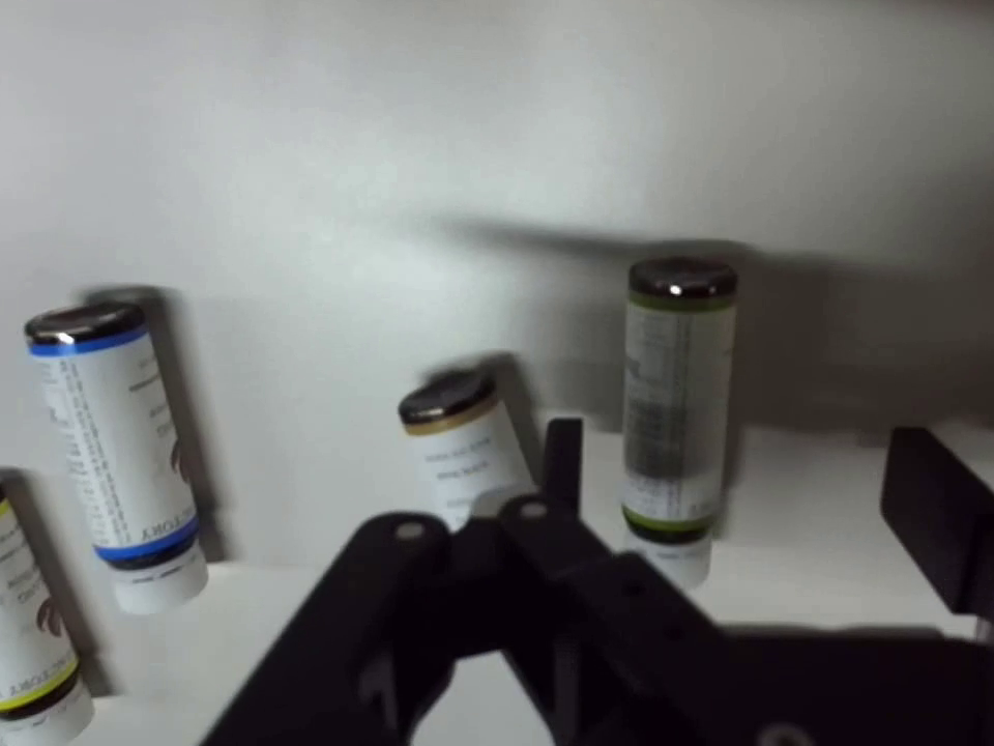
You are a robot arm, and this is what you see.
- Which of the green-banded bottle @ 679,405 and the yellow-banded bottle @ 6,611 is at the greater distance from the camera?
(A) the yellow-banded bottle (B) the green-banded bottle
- A
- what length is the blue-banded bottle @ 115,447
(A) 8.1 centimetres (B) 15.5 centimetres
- A
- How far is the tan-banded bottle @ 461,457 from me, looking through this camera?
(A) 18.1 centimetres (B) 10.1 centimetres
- A
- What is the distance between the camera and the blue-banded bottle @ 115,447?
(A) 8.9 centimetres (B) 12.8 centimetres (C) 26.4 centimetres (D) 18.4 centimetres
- D
